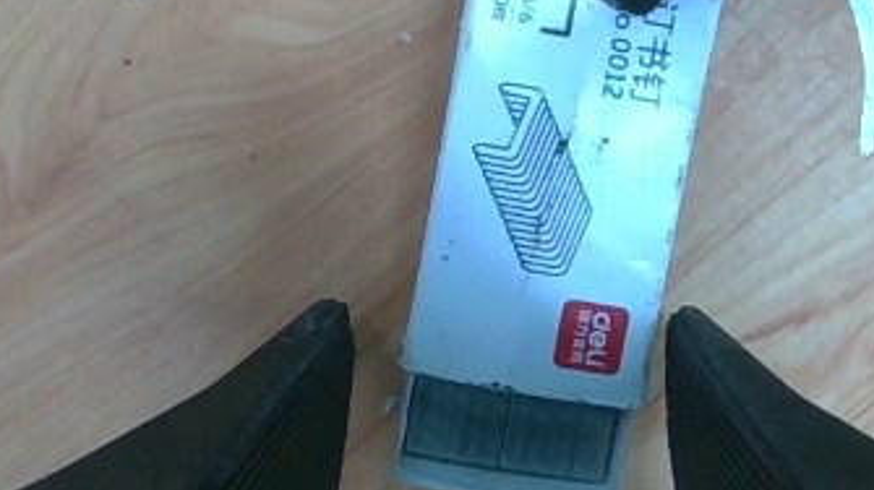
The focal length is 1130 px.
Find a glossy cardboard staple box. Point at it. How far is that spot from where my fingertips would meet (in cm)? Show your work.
Where the fingertips would meet: at (505, 329), depth ≈ 14.9 cm
Glossy cardboard staple box: at (559, 152), depth ≈ 13.7 cm
Ahead = object depth − fingertip depth = 13.7 − 14.9 = -1.2 cm
Right of the fingertips ≈ 0.7 cm
Down from the fingertips ≈ -2.3 cm
Total distance = √(ahead² + right² + down²) = √((-1.2)² + 0.7² + (-2.3)²) = 2.7 cm
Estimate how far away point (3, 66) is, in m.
0.148
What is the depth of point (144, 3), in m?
0.148
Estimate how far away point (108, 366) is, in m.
0.151
